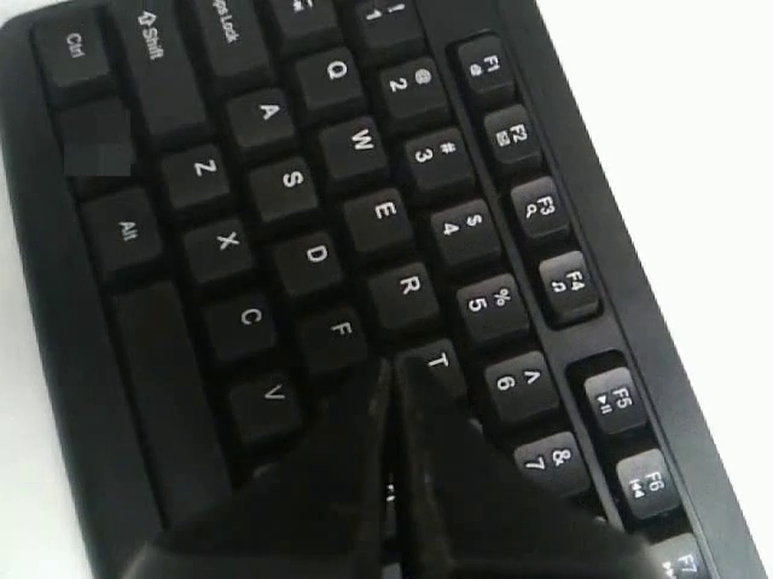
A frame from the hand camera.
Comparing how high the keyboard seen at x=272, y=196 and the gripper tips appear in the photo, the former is higher.
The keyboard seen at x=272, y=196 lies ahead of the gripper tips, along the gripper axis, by 1.5 in.
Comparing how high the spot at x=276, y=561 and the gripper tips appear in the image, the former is lower.
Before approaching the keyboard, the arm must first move 1.1 in left and 1.6 in up.
